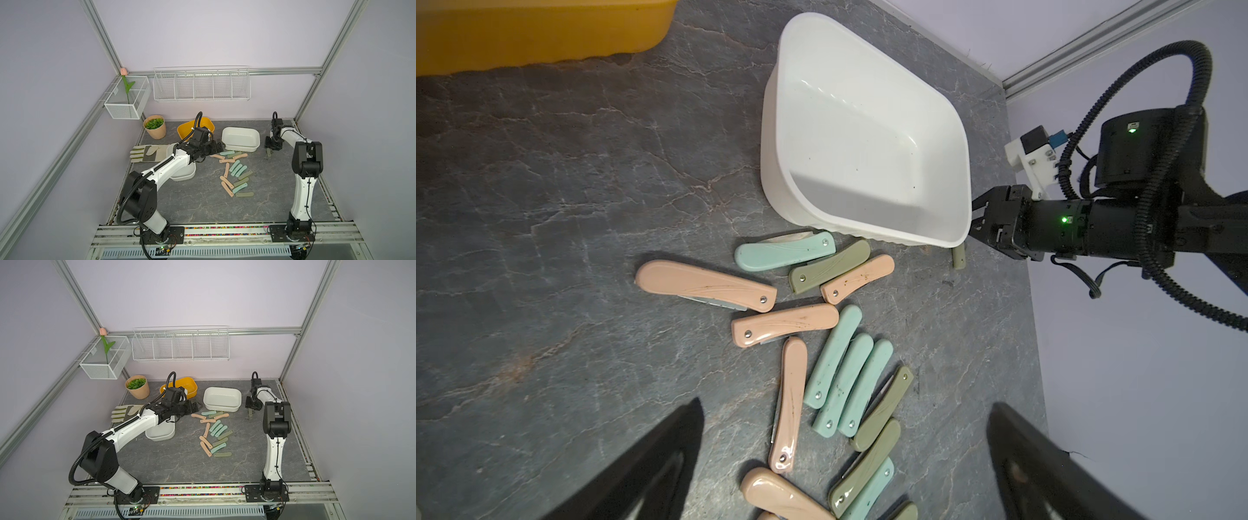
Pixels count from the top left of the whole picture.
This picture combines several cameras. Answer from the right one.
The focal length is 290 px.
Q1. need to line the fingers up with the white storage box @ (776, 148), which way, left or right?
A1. left

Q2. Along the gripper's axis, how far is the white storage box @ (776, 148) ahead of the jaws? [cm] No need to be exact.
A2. about 15 cm

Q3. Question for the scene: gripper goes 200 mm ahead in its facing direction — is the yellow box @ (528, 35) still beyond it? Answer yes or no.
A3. no

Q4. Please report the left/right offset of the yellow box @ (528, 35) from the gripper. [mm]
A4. 161 mm left

